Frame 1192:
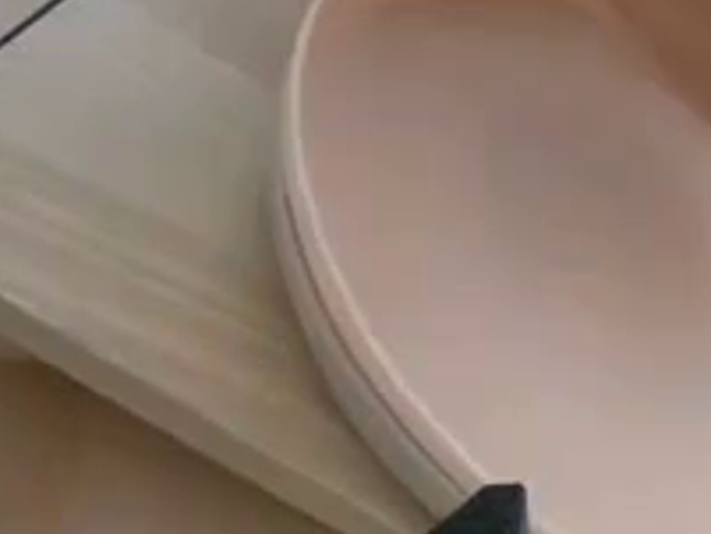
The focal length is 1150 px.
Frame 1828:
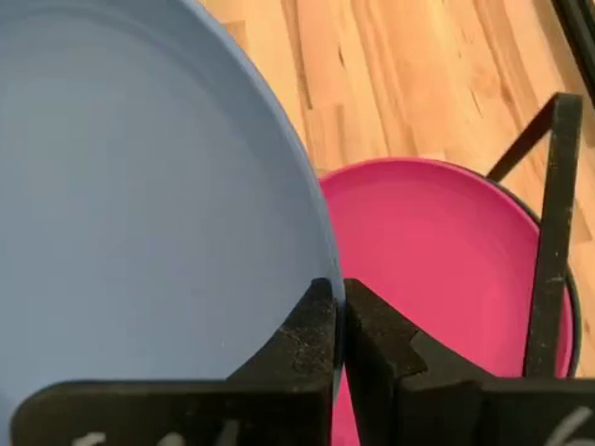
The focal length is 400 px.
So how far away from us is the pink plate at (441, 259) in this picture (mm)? 270
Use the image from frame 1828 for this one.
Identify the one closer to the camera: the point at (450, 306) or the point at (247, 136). point at (247, 136)
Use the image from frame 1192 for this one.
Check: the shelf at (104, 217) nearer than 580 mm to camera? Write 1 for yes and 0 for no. 1
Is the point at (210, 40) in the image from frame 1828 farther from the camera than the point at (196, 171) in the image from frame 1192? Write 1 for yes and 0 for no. 0
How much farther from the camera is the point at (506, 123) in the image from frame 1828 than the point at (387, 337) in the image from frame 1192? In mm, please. 117
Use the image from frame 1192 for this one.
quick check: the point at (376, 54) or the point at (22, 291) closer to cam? point at (22, 291)
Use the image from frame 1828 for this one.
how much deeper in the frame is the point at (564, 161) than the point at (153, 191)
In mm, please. 37
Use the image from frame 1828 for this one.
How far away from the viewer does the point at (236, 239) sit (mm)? 121
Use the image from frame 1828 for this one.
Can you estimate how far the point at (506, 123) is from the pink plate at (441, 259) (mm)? 166
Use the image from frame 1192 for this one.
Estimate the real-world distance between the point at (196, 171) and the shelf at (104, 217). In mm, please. 24
